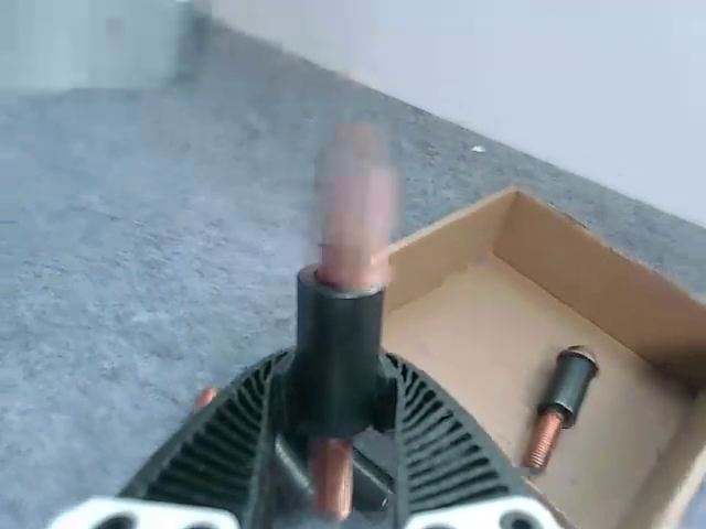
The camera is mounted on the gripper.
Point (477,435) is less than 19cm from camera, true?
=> yes
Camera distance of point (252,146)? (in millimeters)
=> About 391mm from the camera.
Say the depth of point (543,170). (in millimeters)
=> 435mm, roughly.
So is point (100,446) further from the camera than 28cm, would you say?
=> no
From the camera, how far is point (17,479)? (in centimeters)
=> Approximately 18.6cm.
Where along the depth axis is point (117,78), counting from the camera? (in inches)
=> The camera is 17.2in from point (117,78).
